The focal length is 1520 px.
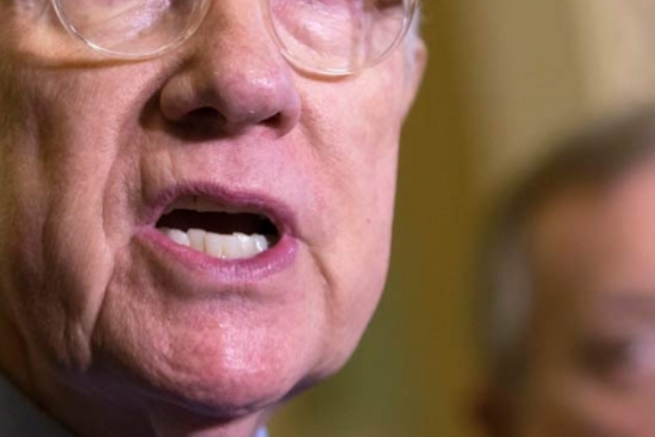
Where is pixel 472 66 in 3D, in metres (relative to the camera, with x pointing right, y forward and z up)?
(0.42, 4.42, 0.44)

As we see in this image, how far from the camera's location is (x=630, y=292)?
284 centimetres

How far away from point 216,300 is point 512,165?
282 cm

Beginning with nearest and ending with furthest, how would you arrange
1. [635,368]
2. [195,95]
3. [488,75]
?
1. [195,95]
2. [635,368]
3. [488,75]

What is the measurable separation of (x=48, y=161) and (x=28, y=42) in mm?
133

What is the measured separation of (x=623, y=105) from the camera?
410 cm

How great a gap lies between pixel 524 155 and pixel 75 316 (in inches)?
112

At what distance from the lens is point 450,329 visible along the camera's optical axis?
4553 millimetres

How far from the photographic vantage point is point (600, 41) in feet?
13.9

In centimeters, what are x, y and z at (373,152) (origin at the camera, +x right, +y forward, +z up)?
(5, 173, 7)

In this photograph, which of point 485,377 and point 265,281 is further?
point 485,377

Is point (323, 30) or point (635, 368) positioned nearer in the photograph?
point (323, 30)

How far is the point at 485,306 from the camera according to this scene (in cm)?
314

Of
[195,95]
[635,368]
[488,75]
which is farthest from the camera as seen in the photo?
[488,75]

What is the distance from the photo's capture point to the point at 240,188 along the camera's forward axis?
5.06ft

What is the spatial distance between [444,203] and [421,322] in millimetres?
364

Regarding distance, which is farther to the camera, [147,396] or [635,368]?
[635,368]

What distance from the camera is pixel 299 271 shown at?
1602 millimetres

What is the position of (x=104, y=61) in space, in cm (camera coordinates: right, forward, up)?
(-23, 155, 16)

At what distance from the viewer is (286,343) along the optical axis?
61.9 inches

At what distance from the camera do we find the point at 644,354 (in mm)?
2808

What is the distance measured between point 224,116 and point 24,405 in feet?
1.40

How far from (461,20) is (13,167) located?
298 centimetres
